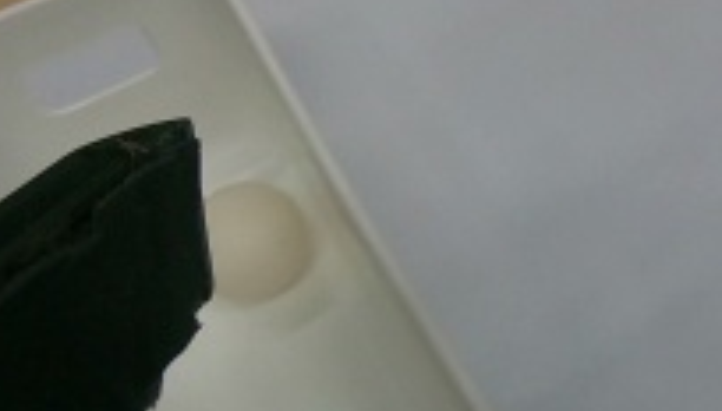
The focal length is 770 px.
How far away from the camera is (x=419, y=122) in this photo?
0.313 m

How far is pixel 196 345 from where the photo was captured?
28.5cm

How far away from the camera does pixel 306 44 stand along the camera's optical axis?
0.345 meters

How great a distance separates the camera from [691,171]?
0.907 ft

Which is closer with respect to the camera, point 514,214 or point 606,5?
point 514,214

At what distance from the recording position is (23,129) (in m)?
0.273

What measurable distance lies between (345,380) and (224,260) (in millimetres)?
56

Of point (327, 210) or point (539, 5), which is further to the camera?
point (539, 5)

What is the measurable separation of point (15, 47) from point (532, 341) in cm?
18.6

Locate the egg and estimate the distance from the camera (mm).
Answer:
(256, 242), 264 mm

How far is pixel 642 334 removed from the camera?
0.253 m

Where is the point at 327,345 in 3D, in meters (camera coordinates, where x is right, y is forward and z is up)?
(-0.010, 0.275, -0.047)

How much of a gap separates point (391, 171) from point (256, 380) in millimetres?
89

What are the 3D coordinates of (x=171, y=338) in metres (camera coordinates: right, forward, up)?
(-0.019, 0.087, -0.014)

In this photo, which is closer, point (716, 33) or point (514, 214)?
point (514, 214)

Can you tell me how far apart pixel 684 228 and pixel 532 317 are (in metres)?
0.065

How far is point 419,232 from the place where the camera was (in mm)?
288

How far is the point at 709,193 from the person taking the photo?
27.1 centimetres
